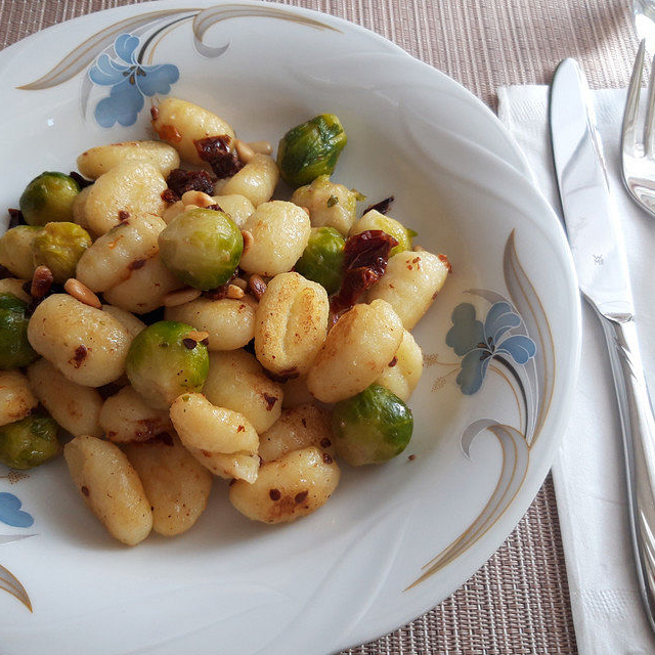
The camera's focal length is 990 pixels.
1. The brussels sprout located at (166, 363) is how far from the spot at pixel (518, 182) in centimeters?
Straight line: 13.2 cm.
2. the depth at the dried tomato piece located at (361, 266) in centimeters?
That's 32.5 cm.
3. Figure out whether the spot at pixel (169, 30) or the pile of gnocchi located at (189, 323) is nearer the camera.
That's the pile of gnocchi located at (189, 323).
4. Range to the spot at pixel (483, 384) in centimeters?
About 30.9 cm from the camera.
5. What is the distance between the camera and the brussels sprout located at (166, 363) in centimeters?
Roughly 28.6 cm.
